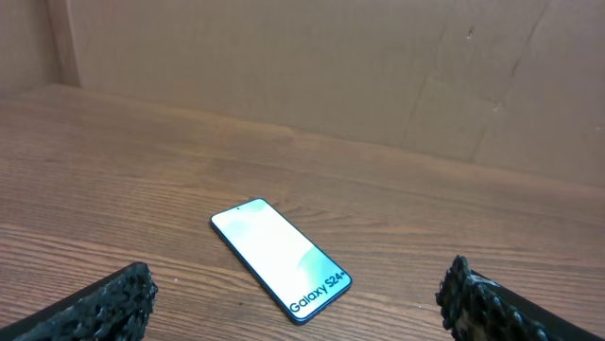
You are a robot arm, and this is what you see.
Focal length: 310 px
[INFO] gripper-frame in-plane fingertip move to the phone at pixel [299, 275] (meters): left: 0.004, down: 0.149
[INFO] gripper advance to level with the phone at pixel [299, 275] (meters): 0.152
